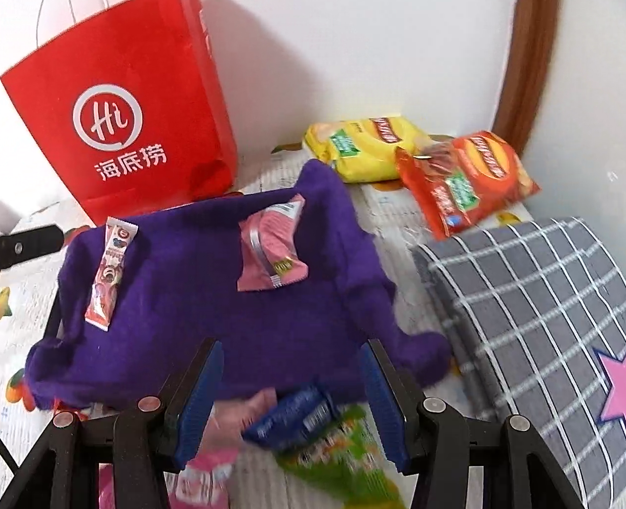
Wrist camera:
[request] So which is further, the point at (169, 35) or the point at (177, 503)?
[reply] the point at (169, 35)
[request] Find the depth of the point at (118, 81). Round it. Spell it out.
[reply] twenty-two centimetres
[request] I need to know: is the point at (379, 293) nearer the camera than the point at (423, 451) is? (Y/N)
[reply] N
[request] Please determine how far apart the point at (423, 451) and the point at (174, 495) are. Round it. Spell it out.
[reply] fifteen centimetres
